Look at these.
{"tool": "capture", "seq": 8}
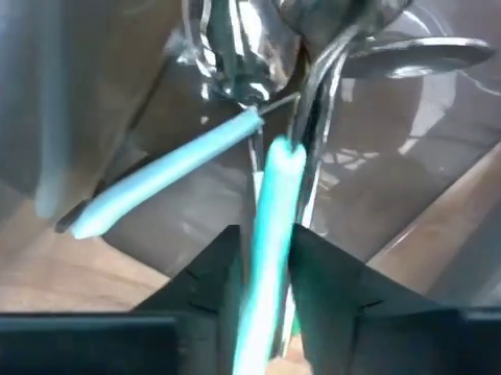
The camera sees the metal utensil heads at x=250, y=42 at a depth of 10.0 cm.
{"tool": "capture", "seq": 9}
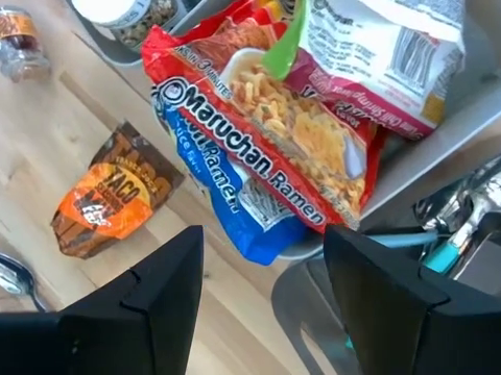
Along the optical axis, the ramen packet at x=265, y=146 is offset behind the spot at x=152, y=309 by 10.1 cm.
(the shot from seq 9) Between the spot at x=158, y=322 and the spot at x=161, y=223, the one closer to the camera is the spot at x=158, y=322.
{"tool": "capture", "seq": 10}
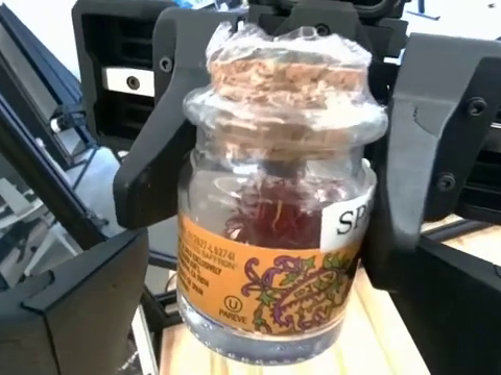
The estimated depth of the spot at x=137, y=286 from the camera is 9.5 cm.
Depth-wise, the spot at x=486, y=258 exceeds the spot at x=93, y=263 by 50.7 cm.
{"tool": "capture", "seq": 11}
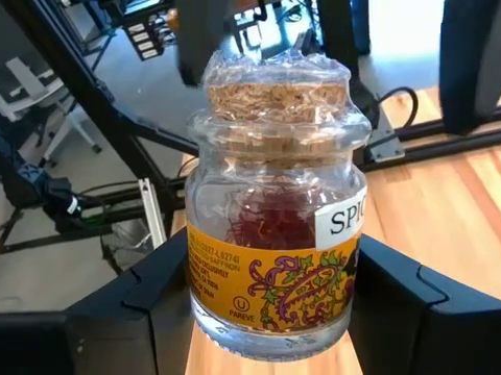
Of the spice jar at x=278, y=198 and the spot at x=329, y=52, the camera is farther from the spot at x=329, y=52.
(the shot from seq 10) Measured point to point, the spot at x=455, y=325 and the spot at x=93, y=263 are 8.3 cm apart.
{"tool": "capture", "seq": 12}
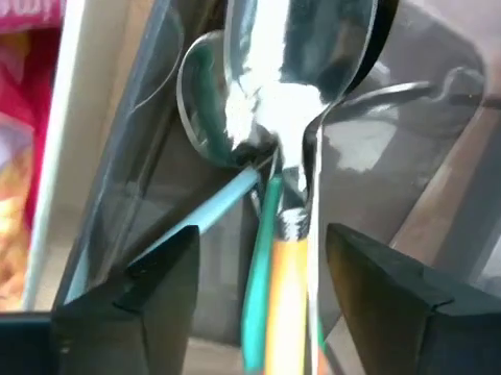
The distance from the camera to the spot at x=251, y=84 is 10.1 cm.
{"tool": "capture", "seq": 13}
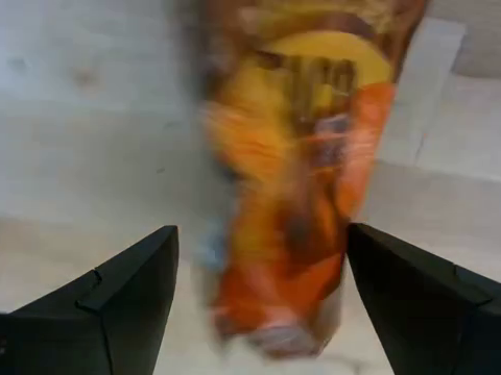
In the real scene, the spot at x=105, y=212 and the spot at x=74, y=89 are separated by 4.3 cm, point to point.
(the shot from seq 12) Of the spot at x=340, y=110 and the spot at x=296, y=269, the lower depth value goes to the spot at x=296, y=269.
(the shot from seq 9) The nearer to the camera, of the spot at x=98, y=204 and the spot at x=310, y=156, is the spot at x=310, y=156.
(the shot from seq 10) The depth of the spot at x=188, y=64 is 11.2 cm.
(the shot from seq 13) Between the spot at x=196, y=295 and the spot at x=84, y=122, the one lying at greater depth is the spot at x=196, y=295.
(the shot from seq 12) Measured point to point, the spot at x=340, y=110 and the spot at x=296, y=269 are 7.3 cm apart.
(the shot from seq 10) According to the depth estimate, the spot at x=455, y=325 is 7.6 cm from the camera.
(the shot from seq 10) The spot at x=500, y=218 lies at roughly 12.8 cm from the camera.
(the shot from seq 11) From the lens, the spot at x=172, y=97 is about 240.3 cm away.
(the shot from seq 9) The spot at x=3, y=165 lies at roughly 34.1 cm from the camera.
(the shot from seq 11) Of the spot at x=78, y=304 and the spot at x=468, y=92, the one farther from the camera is the spot at x=468, y=92.
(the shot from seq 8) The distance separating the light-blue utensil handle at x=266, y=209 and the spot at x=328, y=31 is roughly 5.0 cm.
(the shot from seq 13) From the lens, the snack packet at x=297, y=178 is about 9.3 cm away.
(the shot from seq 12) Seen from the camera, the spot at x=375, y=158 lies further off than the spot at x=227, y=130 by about 3.7 cm.
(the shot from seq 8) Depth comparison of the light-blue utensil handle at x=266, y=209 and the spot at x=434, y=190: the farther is the spot at x=434, y=190.
